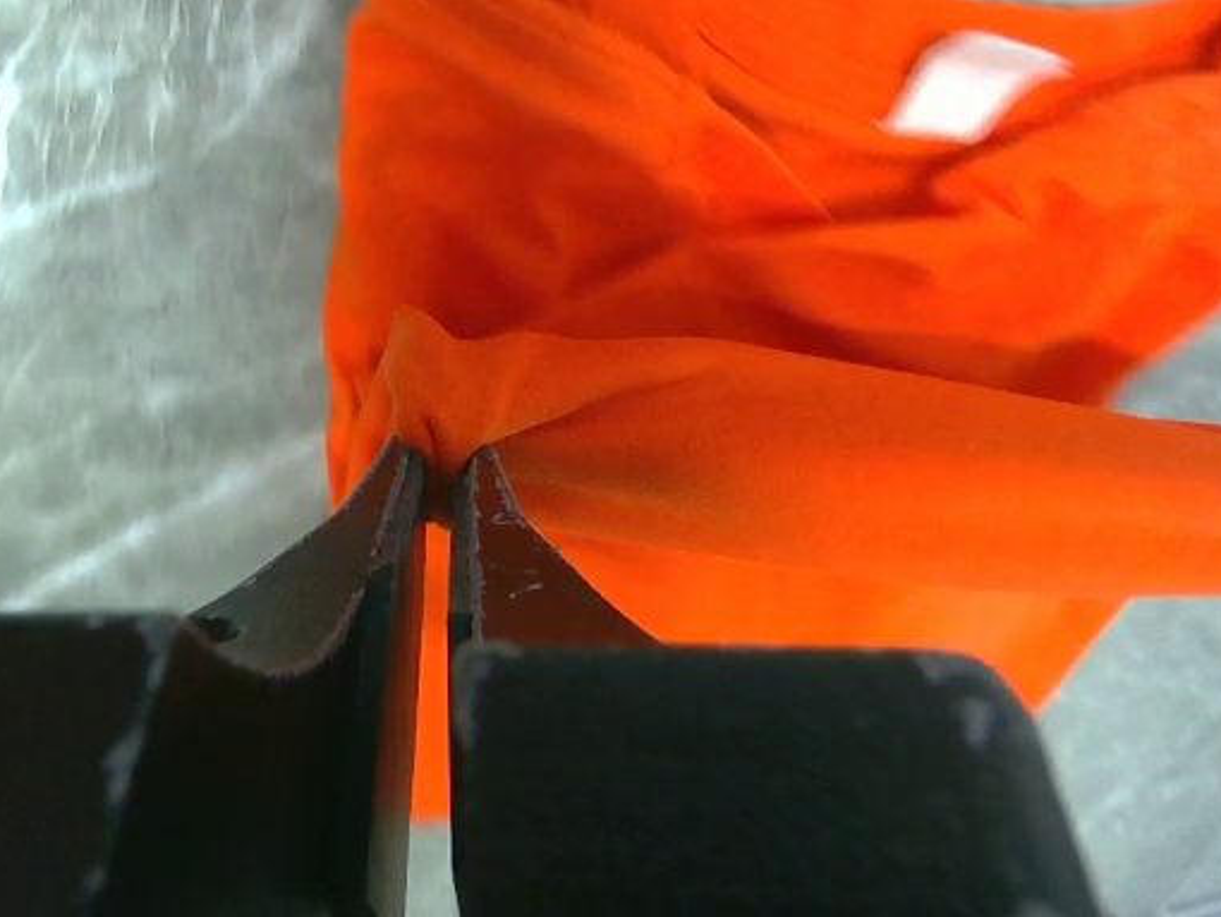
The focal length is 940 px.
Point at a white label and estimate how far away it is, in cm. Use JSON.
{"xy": [973, 77], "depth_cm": 20.1}
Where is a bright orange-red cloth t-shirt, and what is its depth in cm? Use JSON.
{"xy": [786, 355], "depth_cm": 17.0}
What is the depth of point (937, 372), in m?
0.230
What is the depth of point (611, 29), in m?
0.173
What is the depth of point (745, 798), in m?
0.030
